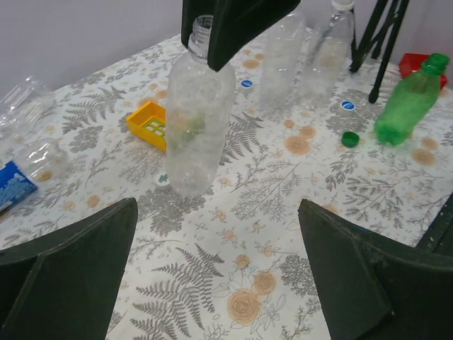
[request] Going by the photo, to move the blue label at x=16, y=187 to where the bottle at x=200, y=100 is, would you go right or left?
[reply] right
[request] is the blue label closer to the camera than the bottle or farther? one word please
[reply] farther
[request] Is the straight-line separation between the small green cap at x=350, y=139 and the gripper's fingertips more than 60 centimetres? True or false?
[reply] False.
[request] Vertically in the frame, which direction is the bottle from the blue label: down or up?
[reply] up
